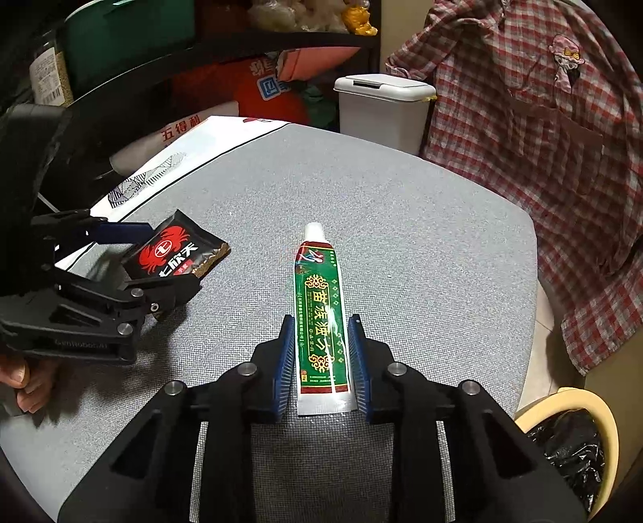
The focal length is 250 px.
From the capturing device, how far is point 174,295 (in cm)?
12.6

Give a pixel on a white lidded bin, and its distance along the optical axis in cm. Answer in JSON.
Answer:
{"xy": [382, 109], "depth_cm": 44.2}

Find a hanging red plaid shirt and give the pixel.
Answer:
[523,121]

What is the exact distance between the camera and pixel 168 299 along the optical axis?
121 millimetres

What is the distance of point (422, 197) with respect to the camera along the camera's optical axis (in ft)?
0.659

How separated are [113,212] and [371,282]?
291 millimetres

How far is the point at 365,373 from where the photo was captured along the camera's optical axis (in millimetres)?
79

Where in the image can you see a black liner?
(571,443)

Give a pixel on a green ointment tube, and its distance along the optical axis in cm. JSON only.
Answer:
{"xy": [320, 310], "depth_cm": 12.8}

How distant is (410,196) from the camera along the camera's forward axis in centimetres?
20.2

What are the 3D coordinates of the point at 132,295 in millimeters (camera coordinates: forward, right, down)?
(94, -92, 15)

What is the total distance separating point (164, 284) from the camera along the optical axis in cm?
12.2

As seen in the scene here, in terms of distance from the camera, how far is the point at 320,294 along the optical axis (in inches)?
5.25

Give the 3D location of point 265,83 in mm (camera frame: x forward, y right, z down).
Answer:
(425, -122, -396)

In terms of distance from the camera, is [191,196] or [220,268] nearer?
[220,268]

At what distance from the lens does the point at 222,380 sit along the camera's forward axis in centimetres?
7.1

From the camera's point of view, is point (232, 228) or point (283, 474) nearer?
point (283, 474)

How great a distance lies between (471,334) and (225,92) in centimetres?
54.5

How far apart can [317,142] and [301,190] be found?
104 mm

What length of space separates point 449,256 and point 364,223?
0.220 ft

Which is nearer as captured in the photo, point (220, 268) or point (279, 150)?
point (220, 268)
